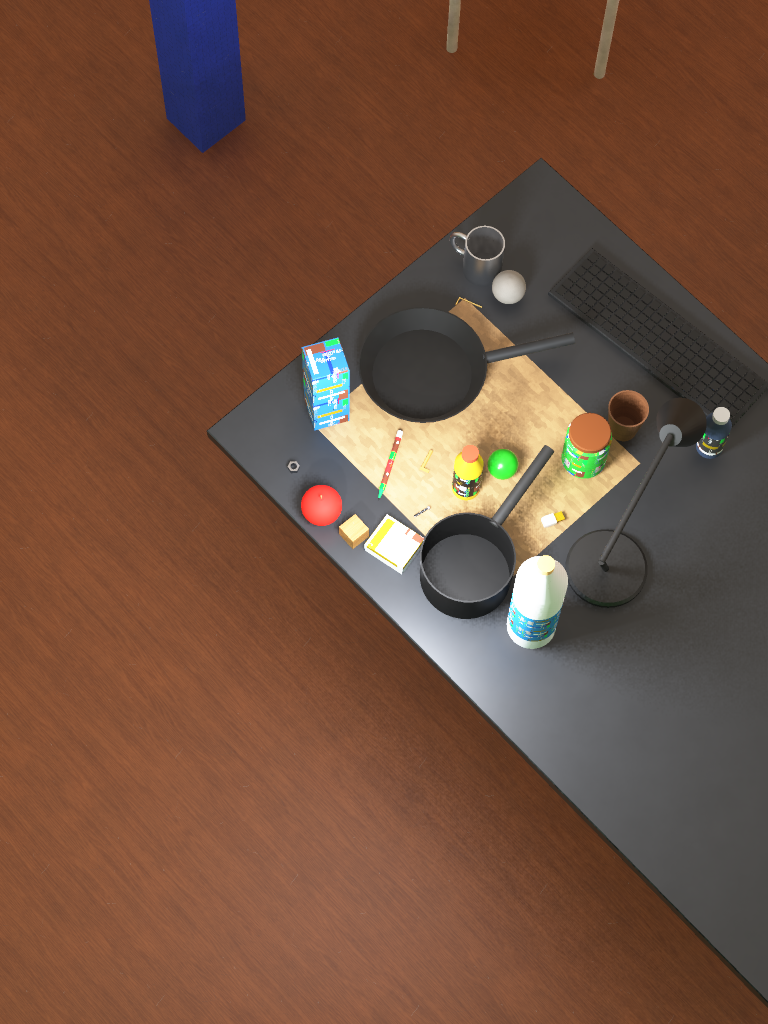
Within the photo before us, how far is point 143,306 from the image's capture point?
16.562ft

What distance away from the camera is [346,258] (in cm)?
510.5

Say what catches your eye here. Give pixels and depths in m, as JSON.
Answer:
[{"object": "mug", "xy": [481, 254], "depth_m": 4.035}, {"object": "cube", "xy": [354, 531], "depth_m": 3.779}]

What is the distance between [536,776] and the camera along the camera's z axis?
4622mm

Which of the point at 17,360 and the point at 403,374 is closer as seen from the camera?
the point at 403,374

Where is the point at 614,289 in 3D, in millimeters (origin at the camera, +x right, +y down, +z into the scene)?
(439, -423, 3996)

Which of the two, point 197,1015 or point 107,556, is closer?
point 197,1015

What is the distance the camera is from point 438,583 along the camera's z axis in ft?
12.399

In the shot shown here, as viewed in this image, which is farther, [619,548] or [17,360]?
[17,360]

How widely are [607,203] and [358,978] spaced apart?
6.518 ft

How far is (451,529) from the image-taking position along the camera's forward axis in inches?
149.01

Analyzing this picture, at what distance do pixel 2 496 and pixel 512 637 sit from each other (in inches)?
62.98

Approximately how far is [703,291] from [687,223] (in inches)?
7.49

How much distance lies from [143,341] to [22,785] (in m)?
1.109

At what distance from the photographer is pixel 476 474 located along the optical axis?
147.42 inches

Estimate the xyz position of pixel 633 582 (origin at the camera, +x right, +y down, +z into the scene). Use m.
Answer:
(0.448, 0.127, 3.770)

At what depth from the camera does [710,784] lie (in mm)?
3650

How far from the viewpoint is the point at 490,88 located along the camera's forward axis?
17.371 ft
